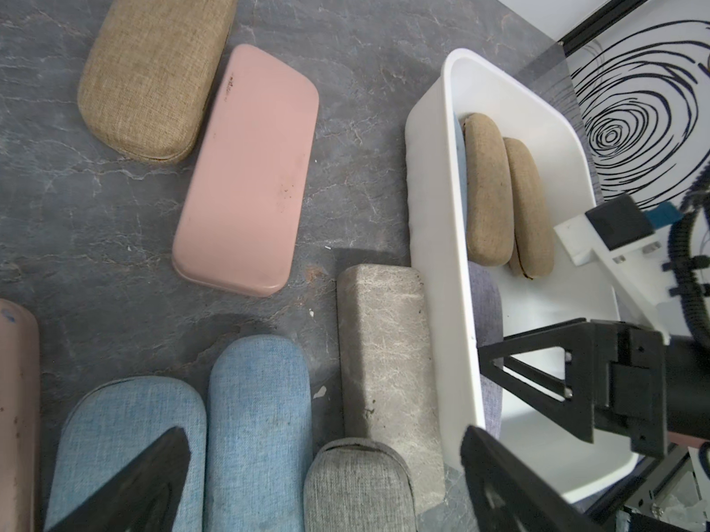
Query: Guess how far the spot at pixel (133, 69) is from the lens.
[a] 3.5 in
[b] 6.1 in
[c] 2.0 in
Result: [b] 6.1 in
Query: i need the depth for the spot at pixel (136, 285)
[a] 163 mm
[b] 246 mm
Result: [a] 163 mm
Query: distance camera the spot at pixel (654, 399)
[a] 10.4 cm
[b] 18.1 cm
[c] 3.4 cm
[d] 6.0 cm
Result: [b] 18.1 cm
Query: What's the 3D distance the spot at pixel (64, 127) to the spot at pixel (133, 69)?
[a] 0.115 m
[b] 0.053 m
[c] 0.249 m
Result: [b] 0.053 m
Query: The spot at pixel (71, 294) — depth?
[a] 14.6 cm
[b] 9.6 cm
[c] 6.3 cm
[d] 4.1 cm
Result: [a] 14.6 cm
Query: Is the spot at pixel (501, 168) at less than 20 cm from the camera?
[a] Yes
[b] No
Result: [b] No
